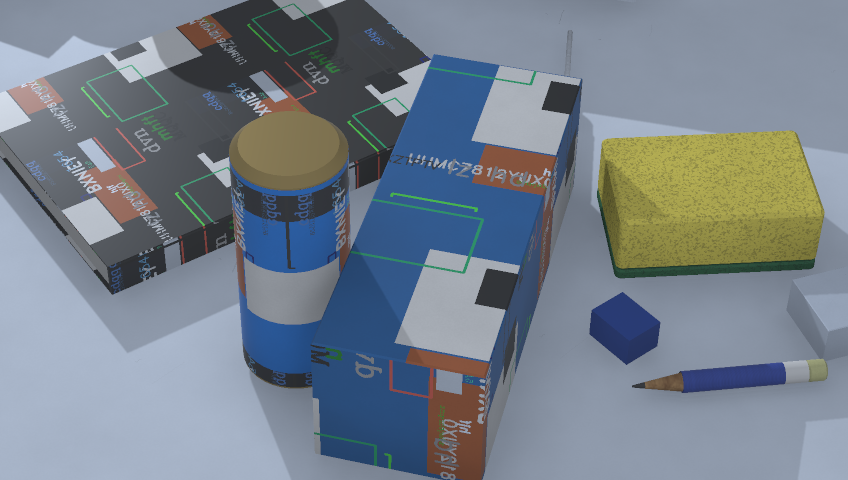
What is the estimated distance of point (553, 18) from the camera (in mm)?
1156

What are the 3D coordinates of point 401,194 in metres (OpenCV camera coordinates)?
(-0.011, -0.022, 0.925)

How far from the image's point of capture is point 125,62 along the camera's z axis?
3.570 ft

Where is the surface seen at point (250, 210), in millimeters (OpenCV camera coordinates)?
(-77, -13, 857)

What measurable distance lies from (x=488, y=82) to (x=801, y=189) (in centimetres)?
16.7

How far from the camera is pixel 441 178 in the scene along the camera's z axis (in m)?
0.93

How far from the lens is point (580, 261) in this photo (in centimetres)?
100.0

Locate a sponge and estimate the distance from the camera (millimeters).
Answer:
(708, 204), 974 millimeters

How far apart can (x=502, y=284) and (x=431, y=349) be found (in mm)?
53

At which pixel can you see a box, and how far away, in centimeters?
(446, 272), 88.5 centimeters

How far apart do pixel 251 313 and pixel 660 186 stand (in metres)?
0.22

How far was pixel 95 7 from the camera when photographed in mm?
1158

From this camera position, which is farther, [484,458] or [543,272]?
[543,272]

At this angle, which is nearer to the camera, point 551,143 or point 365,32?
point 551,143

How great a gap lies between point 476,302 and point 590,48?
0.31 metres

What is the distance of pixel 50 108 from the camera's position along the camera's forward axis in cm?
105.7

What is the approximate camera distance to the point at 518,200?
36.31 inches

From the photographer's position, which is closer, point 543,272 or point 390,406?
point 390,406

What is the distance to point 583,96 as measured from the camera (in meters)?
1.10
